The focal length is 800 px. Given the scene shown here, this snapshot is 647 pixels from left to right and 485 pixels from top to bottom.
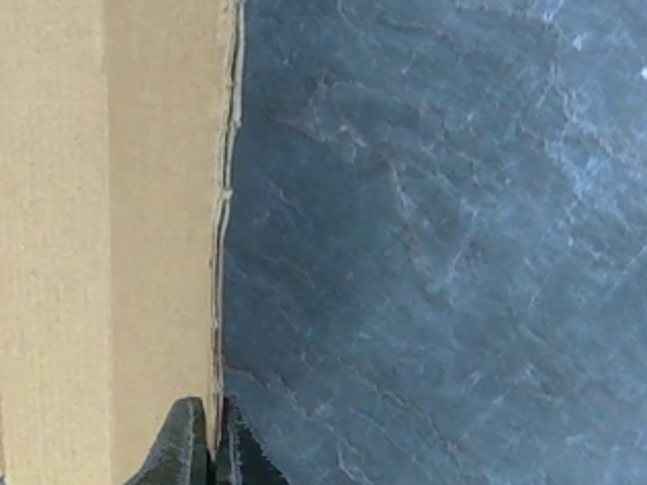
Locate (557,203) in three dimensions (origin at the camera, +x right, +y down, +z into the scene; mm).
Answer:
(81, -13, 294)

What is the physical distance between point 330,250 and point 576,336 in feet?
0.308

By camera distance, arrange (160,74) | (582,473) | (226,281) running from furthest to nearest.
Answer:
(582,473)
(226,281)
(160,74)

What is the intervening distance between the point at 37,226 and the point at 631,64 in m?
0.210

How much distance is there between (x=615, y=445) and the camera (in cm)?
30.2

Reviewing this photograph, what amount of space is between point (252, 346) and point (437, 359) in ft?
0.217

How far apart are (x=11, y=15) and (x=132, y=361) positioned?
0.393ft

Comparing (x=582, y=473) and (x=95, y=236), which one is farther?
(x=582, y=473)

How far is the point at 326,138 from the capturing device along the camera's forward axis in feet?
0.928

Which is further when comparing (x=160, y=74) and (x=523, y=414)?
(x=523, y=414)

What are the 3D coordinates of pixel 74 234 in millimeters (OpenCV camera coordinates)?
(-84, -3, 263)

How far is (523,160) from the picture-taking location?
0.958 feet

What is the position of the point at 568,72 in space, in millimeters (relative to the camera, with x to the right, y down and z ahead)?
(82, -57, 293)

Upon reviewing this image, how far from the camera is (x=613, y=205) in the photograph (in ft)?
0.974

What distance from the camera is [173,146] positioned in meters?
0.249

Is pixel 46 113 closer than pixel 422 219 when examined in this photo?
Yes

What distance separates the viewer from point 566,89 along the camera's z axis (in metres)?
0.293

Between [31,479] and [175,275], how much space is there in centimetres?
9.5

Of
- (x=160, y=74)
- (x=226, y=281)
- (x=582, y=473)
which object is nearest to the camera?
(x=160, y=74)

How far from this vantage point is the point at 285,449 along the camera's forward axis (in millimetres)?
286

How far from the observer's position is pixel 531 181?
11.53 inches

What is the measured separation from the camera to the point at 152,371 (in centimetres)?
26.4

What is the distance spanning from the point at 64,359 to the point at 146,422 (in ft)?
0.119
